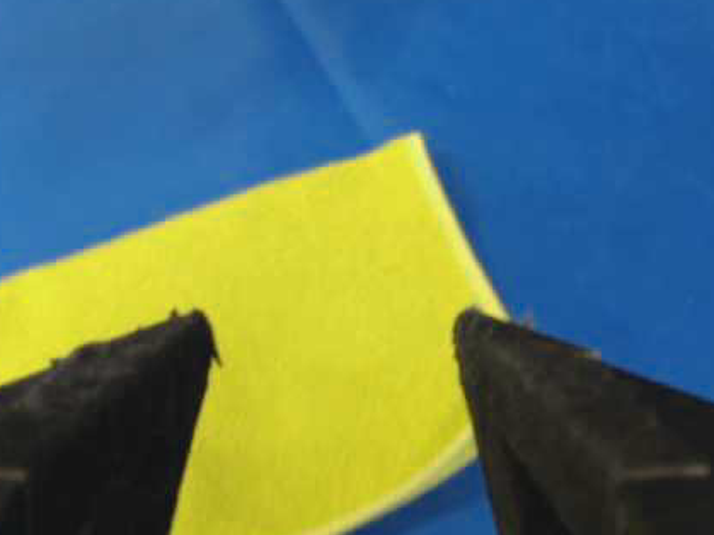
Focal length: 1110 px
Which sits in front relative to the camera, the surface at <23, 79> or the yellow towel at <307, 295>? The yellow towel at <307, 295>.
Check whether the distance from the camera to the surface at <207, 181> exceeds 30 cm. Yes.
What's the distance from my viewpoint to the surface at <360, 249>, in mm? 405 mm.
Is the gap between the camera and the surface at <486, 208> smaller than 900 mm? Yes.
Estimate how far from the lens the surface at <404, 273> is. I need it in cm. 39.9 cm.
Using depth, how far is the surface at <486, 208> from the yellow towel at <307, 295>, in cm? 7.7 cm.
